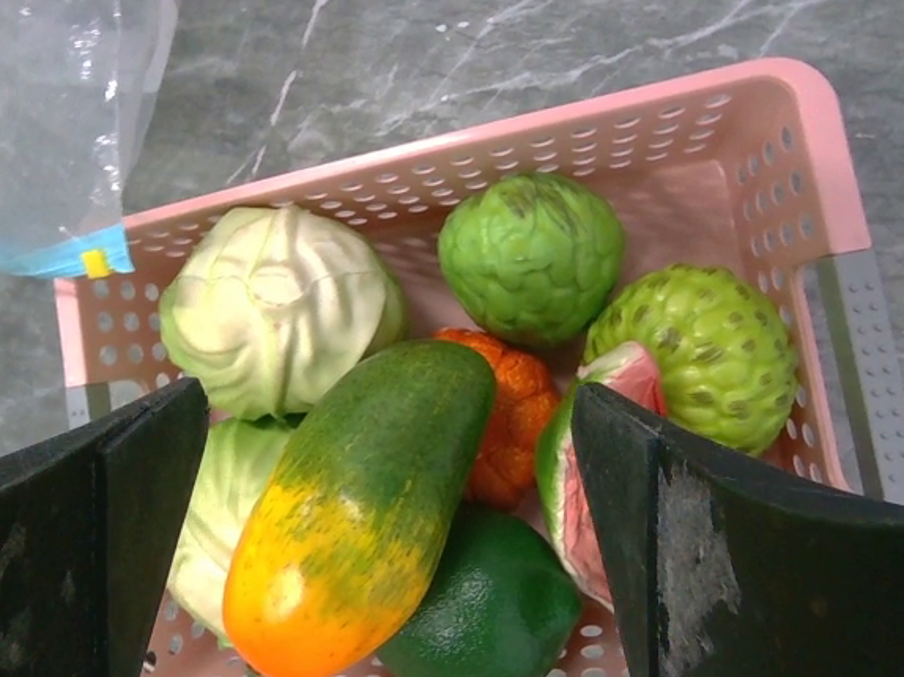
Query: Based on this wrist cam shot, is the orange fruit seen at (520,402) left of where the TCP is now?
Result: no
Query: Camera-to-red-faced wedge seen at (580,532) range in millimeters? No need to be exact. Reply in plain English.
Result: From where the picture was taken, the red-faced wedge seen at (580,532) is about 207 mm away.
Query: teleop check: sideways distance from claw to the red-faced wedge seen at (580,532) in millimeters? No need to be exact. Reply in plain English.
Result: The side-to-side move that centers the gripper on the red-faced wedge seen at (580,532) is 60 mm right.
Query: depth from camera for the dark green ball seen at (482,614)
I need it in millimeters. No need to be exact. Reply in plain English.
Result: The distance between the lens and the dark green ball seen at (482,614) is 204 mm.
Query: I need the approach-axis distance from the fingertips to the orange fruit seen at (520,402). I need it in millimeters. No need to be exact. Reply in plain English.
Result: Along the tool axis, the orange fruit seen at (520,402) sits beyond the tool tip by 45 mm.
